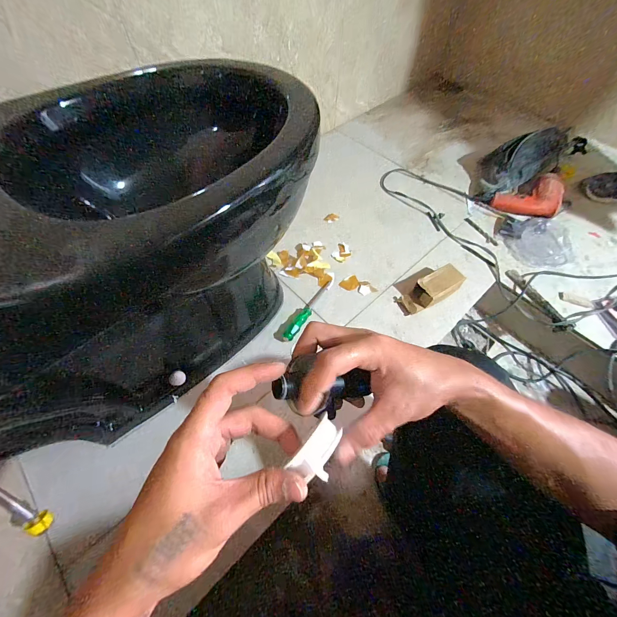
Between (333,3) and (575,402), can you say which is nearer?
(575,402)

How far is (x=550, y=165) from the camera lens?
34.11 inches

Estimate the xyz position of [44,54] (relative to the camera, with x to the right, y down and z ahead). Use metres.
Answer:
(-0.447, -0.429, 0.482)

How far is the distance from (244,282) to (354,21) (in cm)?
91.6

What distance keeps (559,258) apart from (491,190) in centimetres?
26.5

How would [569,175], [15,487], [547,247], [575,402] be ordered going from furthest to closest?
[569,175] > [547,247] > [575,402] > [15,487]

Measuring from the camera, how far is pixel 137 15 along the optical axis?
1.743 feet

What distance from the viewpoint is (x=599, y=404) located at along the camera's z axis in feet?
2.071

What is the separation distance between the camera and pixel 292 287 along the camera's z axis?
0.697 metres

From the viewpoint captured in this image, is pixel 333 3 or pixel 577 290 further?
pixel 333 3

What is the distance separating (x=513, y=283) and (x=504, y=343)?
0.157m

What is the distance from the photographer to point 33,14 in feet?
1.493

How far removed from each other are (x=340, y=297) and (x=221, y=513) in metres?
0.552

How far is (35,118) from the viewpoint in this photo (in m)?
0.325

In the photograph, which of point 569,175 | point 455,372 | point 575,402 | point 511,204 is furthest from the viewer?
point 569,175

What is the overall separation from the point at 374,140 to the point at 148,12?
0.732 metres

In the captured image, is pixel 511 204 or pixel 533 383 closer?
pixel 533 383

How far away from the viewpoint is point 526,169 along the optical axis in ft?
2.765

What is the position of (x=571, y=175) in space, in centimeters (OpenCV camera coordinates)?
(84.5, -42.8, 91.6)

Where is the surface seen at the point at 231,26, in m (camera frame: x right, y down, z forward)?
(-0.179, -0.653, 0.661)

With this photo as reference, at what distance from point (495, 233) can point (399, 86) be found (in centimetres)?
82.9

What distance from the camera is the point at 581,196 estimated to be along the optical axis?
913 millimetres

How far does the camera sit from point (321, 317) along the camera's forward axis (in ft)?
2.138
